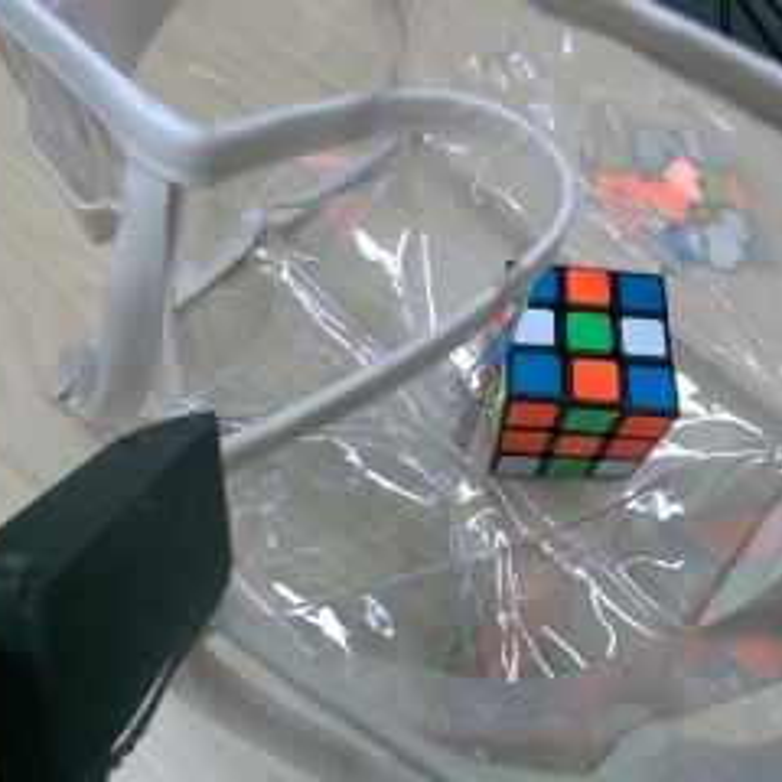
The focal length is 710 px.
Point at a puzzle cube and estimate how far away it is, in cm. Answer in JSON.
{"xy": [581, 386], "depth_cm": 22.2}
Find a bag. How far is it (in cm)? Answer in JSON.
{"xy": [672, 623], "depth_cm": 25.3}
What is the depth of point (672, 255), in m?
0.329
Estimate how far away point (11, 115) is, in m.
0.331
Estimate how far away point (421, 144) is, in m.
0.343
